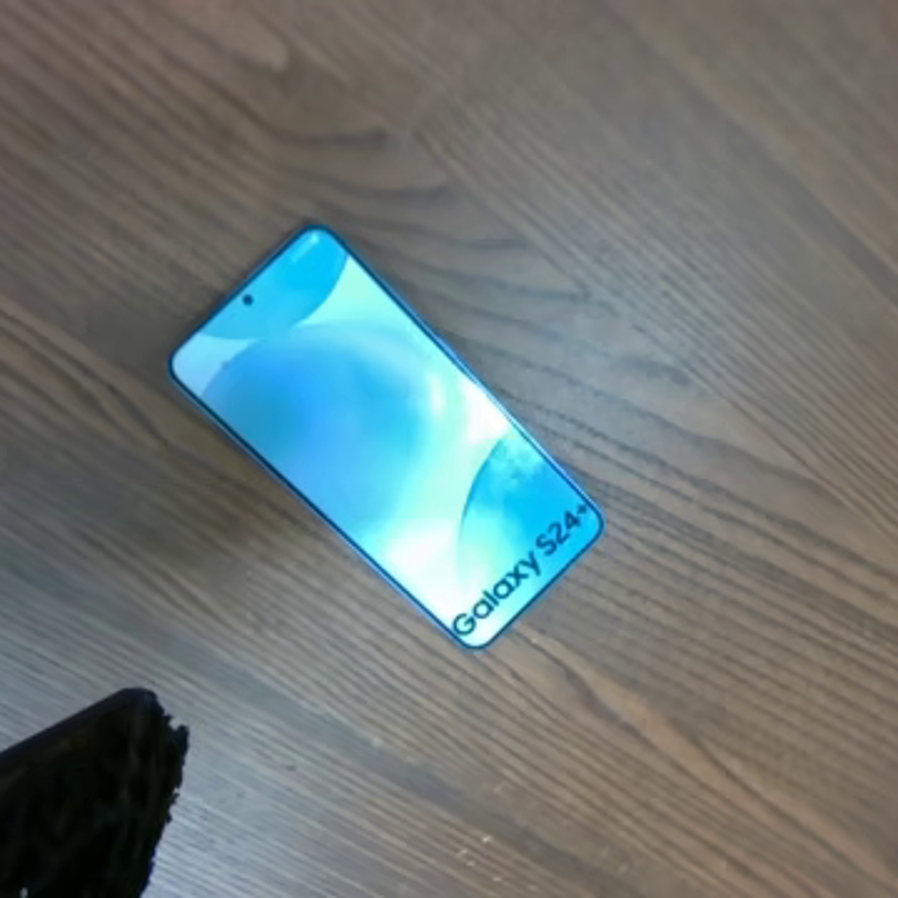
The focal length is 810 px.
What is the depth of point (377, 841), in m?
0.327
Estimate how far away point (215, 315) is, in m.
0.275
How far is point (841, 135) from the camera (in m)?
0.331
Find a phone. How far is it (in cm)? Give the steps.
Location: (385, 467)
Opposite edges: (237, 291), (544, 590)
Span in the image = sqrt((544 - 237)^2 + (590 - 291)^2) = 429 px
Real span: about 15.6 cm
Distance from the camera = focal length * real span / span in the image = 810 * 15.6 / 429 = 29.5 cm
